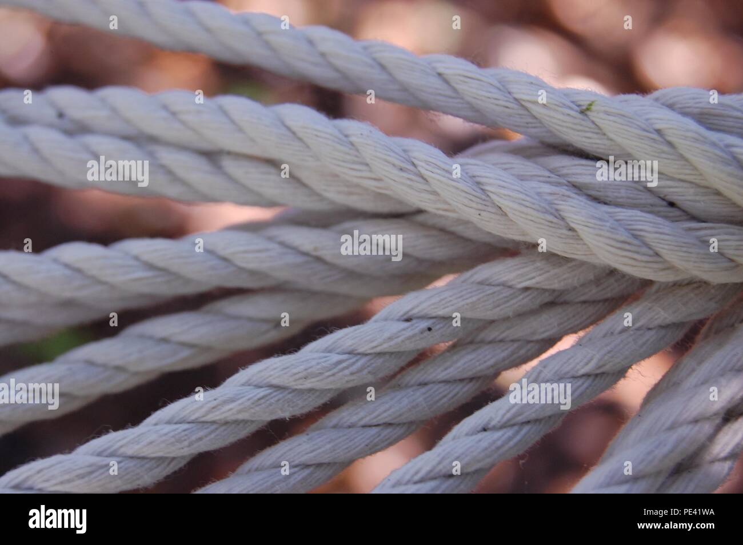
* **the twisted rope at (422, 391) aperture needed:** 1 centimeter.
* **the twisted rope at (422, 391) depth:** 20 centimeters.
